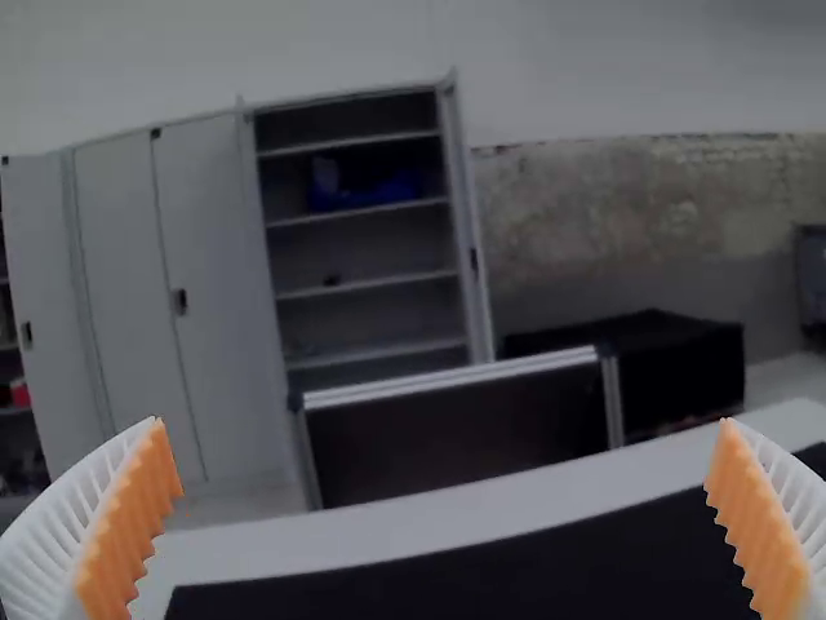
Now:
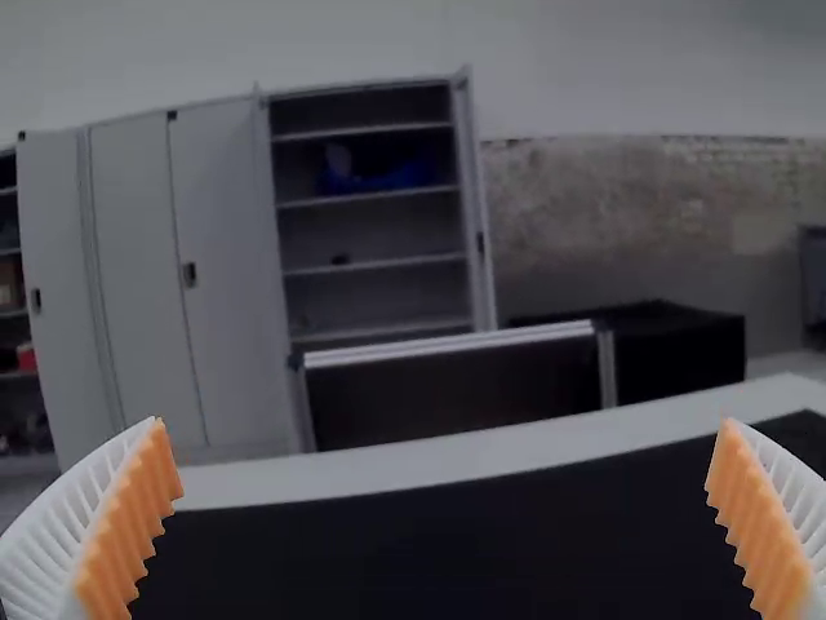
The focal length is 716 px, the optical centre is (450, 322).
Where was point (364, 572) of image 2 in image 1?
out of view
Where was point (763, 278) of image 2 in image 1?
[758, 279]
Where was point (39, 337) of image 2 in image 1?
[31, 372]
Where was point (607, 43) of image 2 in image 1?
[593, 47]
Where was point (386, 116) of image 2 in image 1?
[372, 132]
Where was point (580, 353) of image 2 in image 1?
[584, 382]
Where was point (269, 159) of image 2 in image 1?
[255, 176]
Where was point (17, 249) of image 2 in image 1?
[5, 280]
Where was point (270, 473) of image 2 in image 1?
[276, 535]
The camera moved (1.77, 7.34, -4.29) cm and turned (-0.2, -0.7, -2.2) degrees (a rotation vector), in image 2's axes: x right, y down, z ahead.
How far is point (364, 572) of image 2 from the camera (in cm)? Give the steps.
Same point in image 1: out of view, so can't triangulate
Depth: about 67.2 cm
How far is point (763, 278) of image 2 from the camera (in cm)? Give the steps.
Same point in image 1: (758, 279)
Lens distortion: too large to triangulate
Depth: about 431.1 cm
